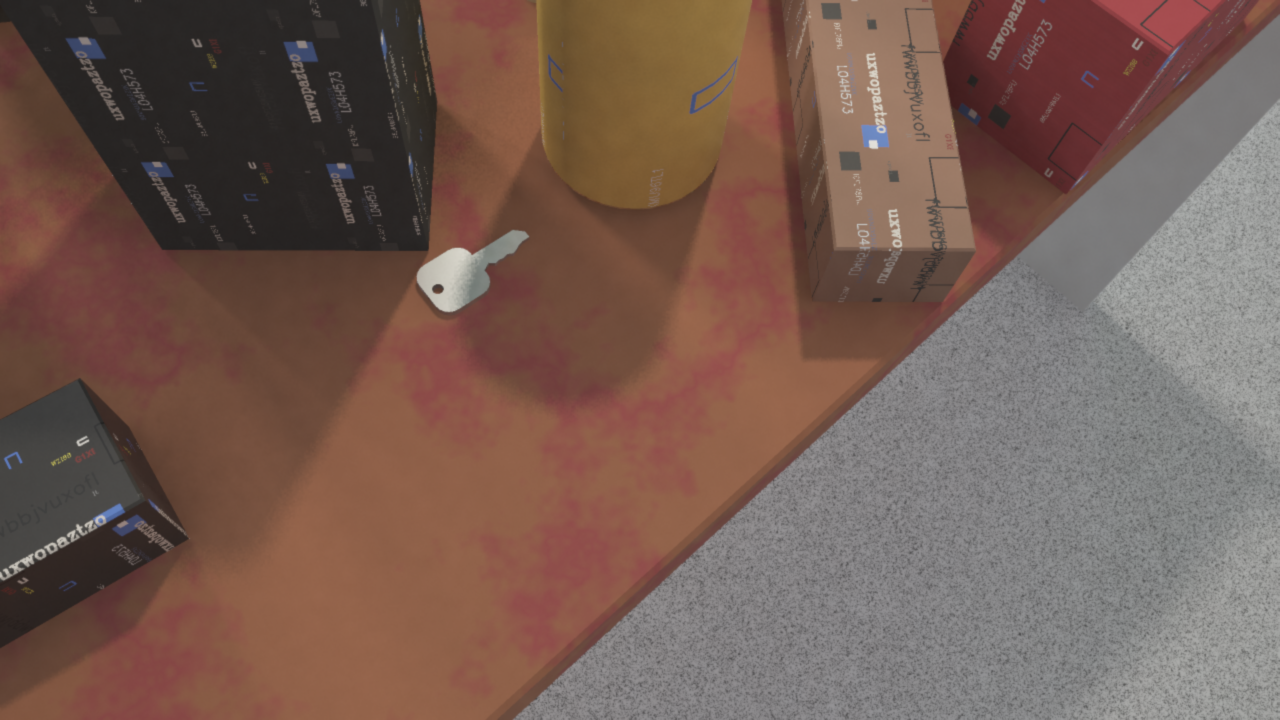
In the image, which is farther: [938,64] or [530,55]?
[530,55]

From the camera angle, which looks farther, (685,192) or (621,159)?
(685,192)

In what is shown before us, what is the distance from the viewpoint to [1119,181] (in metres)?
1.094

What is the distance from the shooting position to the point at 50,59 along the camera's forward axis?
0.288 m

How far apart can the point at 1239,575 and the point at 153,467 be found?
112.1 cm

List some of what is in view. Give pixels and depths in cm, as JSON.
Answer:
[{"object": "key", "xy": [465, 273], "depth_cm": 37.7}]

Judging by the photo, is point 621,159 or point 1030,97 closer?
point 621,159

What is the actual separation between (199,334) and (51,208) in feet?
0.245

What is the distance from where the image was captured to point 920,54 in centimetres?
38.5

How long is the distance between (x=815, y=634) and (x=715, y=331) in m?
0.777

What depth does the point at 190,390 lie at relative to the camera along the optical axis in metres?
0.356

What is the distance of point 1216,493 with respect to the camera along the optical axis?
3.848ft

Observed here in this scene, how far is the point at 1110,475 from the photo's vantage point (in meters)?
1.175

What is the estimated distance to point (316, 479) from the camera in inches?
13.64

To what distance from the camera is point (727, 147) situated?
409 mm

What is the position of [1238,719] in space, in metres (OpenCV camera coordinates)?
(0.584, 0.351, 1.075)

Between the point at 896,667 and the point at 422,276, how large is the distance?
840 millimetres

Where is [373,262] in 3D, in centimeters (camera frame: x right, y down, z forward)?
(-9.2, -3.4, 38.0)
